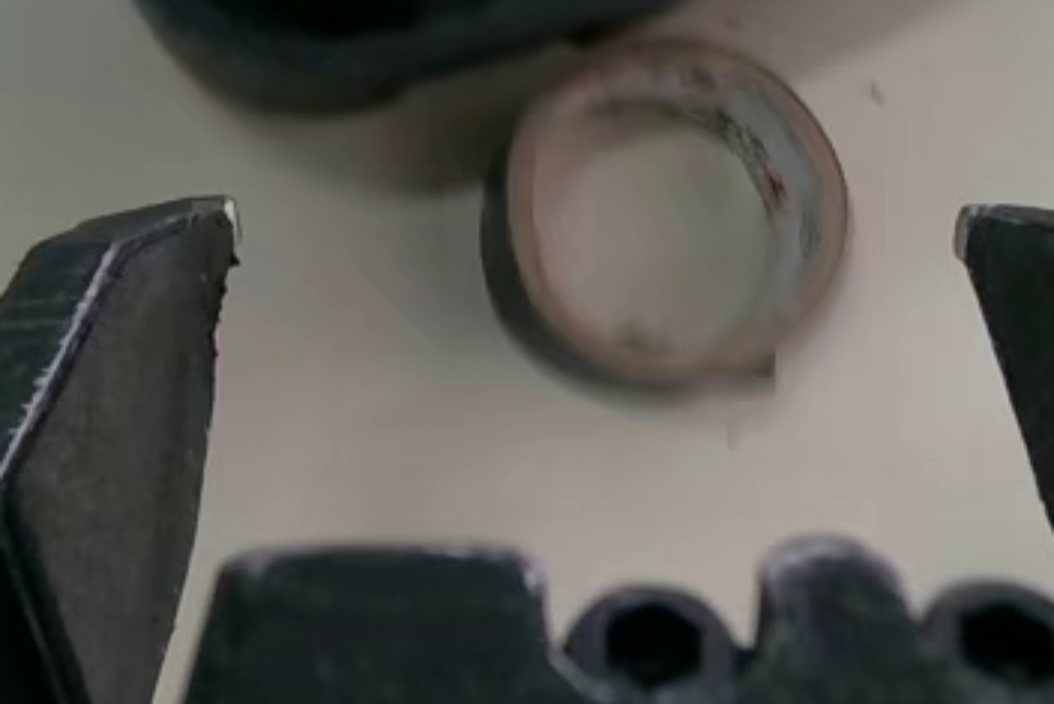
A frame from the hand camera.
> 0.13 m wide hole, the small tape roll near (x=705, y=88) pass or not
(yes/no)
yes
